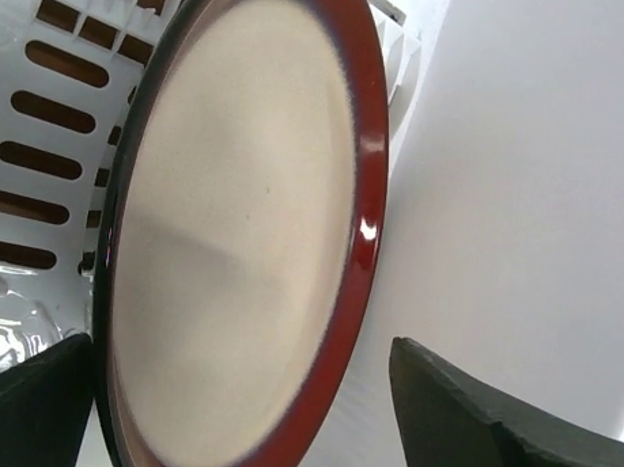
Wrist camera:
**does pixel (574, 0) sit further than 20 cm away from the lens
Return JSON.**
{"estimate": true}

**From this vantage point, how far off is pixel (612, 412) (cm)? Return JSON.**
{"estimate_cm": 20.2}

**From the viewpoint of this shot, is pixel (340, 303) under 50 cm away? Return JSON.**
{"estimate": true}

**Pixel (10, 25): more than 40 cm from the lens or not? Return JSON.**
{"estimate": false}

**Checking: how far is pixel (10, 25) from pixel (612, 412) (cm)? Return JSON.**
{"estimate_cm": 25.6}

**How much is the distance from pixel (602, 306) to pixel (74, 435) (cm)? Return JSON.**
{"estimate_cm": 19.4}

